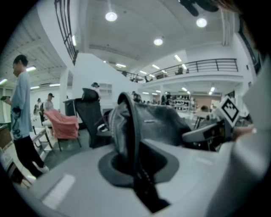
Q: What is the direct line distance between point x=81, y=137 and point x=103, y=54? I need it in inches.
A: 309.0 inches.
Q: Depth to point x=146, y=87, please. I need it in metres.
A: 6.347 metres.
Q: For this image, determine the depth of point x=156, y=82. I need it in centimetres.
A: 527.5 centimetres.
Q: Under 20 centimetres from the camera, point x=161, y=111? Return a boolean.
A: True
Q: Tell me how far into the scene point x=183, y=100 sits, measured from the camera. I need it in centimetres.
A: 393.6 centimetres.
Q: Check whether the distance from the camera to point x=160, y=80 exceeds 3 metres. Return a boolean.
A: True
